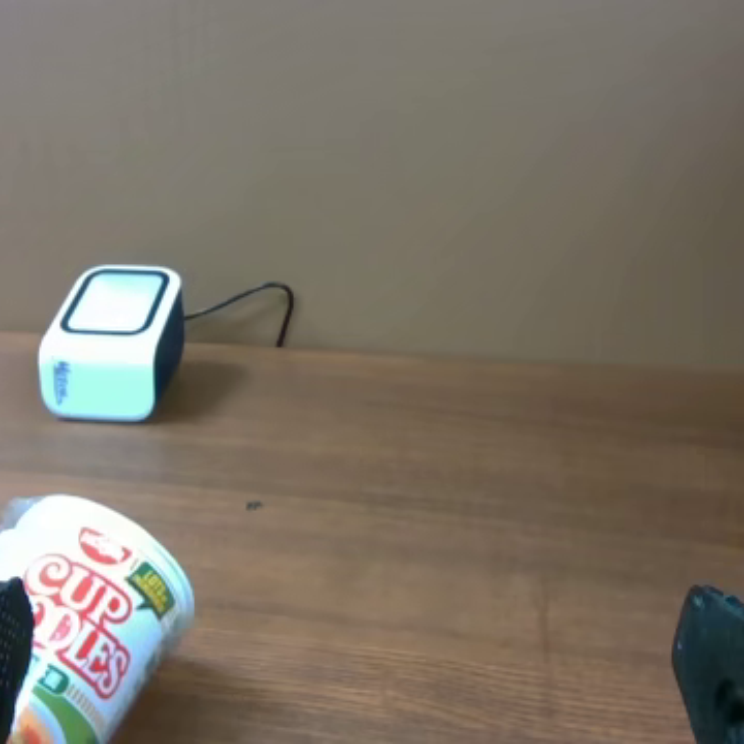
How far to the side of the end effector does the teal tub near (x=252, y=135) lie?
not found
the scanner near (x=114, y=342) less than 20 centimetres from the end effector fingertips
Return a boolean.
false
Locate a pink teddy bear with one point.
no pink teddy bear visible
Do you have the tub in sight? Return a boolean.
true
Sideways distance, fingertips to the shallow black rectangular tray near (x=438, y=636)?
not in view
